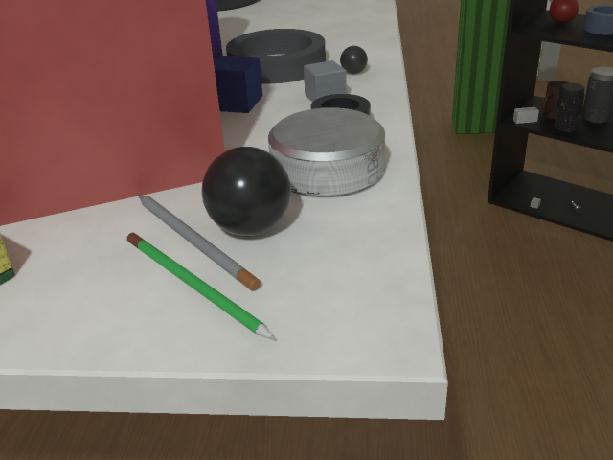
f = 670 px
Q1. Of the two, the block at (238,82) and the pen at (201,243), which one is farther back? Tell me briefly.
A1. The block lies farther out.

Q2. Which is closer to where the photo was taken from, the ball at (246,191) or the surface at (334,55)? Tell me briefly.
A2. Looks like the ball at (246,191).

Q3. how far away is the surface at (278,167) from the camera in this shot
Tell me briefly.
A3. The camera is 16.3 in from the surface at (278,167).

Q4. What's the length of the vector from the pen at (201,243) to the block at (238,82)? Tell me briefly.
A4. Looks like 8.7 in.

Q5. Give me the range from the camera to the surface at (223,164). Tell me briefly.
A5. Close to 16.0 in.

